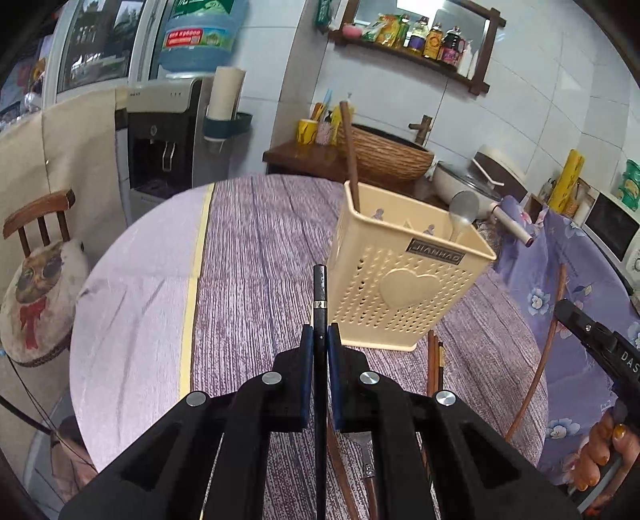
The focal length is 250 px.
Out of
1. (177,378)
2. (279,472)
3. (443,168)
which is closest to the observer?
(279,472)

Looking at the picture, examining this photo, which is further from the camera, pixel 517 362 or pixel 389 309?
pixel 517 362

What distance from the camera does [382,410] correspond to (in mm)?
61

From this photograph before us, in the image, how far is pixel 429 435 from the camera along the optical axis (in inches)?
2.28

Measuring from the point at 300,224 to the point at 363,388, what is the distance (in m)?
0.359

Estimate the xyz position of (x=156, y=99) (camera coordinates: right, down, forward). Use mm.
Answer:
(-483, -498, 466)

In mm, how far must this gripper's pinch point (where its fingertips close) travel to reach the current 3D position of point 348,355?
41

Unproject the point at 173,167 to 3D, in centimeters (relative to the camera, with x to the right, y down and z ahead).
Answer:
(-46.9, -32.1, 62.9)

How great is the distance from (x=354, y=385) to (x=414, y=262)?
0.428ft

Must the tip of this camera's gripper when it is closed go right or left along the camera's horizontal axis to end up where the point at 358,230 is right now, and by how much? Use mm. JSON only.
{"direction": "right", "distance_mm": 26}

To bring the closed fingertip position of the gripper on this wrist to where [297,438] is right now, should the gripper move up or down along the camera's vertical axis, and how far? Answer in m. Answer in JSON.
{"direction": "down", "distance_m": 0.109}

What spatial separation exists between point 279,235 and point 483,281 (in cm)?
42.5

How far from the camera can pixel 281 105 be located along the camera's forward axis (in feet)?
2.360

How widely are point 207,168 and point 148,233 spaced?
20.19 inches

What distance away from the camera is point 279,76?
2.071 ft

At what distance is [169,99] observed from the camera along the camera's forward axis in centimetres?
46.6

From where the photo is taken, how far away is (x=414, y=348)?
270 mm

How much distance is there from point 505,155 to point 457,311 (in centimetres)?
89.6

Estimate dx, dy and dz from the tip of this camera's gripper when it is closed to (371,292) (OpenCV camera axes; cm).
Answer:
(4.4, -1.5, 7.5)

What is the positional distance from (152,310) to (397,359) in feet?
0.918

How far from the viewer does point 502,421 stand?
0.202m

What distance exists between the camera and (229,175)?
35.26 inches

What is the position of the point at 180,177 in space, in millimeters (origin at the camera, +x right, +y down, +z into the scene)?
(-445, -287, 647)

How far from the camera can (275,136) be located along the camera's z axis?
0.791 m

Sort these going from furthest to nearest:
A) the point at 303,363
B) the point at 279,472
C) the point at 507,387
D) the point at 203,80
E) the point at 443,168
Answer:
the point at 443,168, the point at 203,80, the point at 507,387, the point at 279,472, the point at 303,363

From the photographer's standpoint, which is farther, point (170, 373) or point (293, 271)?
point (293, 271)

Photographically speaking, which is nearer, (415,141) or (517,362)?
(517,362)
